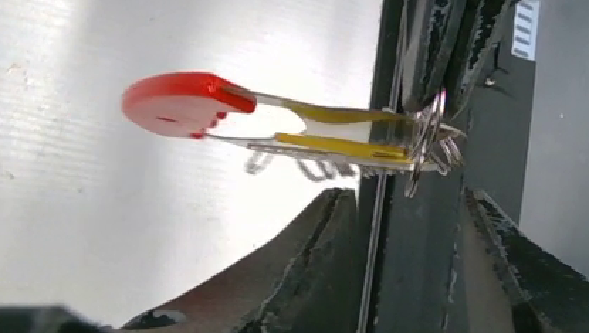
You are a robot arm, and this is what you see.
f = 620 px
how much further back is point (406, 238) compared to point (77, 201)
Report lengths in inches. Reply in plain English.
Looks like 3.3 inches.
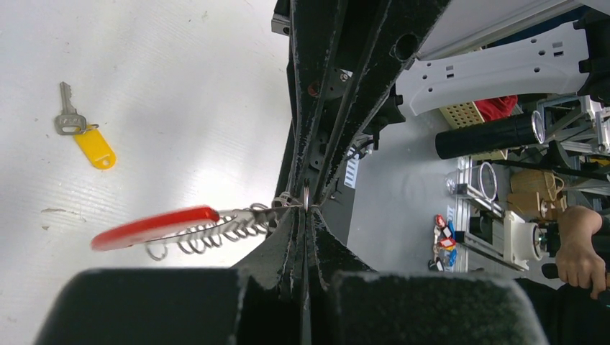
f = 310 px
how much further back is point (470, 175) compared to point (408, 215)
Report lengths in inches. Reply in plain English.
Looks like 6.2 inches.
